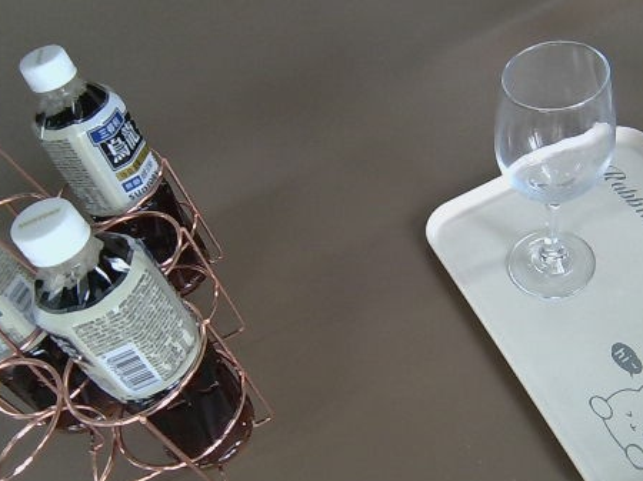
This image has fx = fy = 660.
(1) Before the grasp: does the bottle cap at (50,231) fit within a 7 centimetres grip aperture?
A. Yes
B. No
Solution: A
(2) Tell me the distance from the viewpoint to the bottle cap at (50,231).
A. 31.8 centimetres
B. 22.6 centimetres
Solution: A
